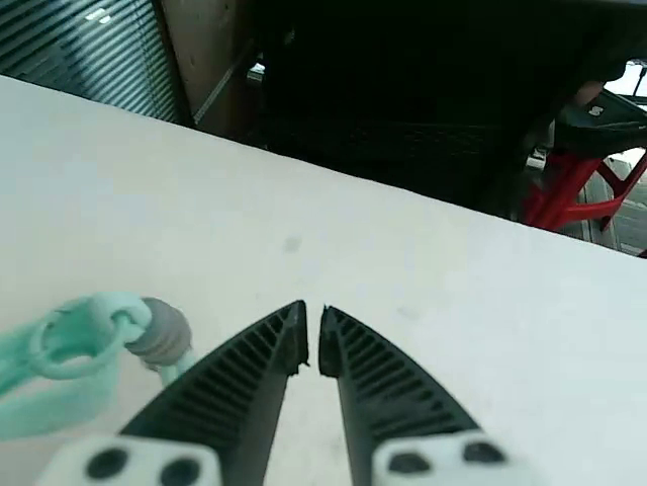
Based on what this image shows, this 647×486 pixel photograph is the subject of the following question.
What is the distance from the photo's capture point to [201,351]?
0.338 metres

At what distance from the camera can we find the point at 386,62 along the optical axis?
572 millimetres

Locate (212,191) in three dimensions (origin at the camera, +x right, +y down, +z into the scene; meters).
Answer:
(-0.117, -0.050, 0.443)

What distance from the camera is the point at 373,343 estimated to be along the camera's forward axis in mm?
117

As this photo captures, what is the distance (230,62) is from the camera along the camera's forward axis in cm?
134.0

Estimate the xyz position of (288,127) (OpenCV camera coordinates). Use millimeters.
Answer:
(-67, -176, 688)

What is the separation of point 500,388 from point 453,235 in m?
0.149

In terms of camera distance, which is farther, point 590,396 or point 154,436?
point 590,396

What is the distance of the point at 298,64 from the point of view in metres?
0.614

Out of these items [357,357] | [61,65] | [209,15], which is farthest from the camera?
[209,15]

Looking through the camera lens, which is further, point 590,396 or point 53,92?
point 53,92

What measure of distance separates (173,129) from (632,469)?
1.661 ft

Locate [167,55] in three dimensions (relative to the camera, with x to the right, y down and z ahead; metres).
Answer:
(-0.406, -0.461, 1.121)

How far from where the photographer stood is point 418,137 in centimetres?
64.9

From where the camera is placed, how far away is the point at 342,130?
667 mm

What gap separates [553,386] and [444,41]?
1.289 ft

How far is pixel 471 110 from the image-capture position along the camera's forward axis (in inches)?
23.94

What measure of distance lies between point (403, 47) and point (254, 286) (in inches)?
13.93

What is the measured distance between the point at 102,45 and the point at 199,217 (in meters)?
0.743

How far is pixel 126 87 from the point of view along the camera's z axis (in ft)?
3.417

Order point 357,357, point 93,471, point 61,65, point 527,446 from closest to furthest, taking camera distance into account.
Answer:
point 93,471, point 357,357, point 527,446, point 61,65

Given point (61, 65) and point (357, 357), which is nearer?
point (357, 357)

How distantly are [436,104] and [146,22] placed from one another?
0.766m
